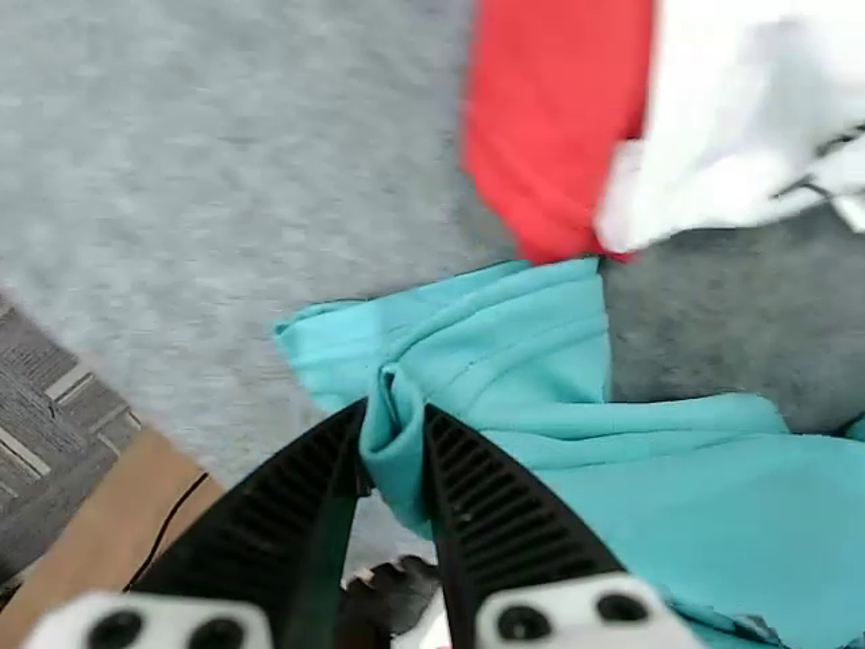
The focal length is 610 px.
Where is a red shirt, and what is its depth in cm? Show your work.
Position in the image: (561, 122)
Endpoints: (464, 117), (636, 136)
Span in the image = sqrt((636 - 464)^2 + (136 - 117)^2) = 173 px
Physical span: about 5.1 cm
Depth = focal length * physical span / span in the image = 610 * 5.1 / 173 = 18.0 cm
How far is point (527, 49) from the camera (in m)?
0.167
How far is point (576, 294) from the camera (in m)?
0.197
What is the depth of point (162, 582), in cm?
8.1
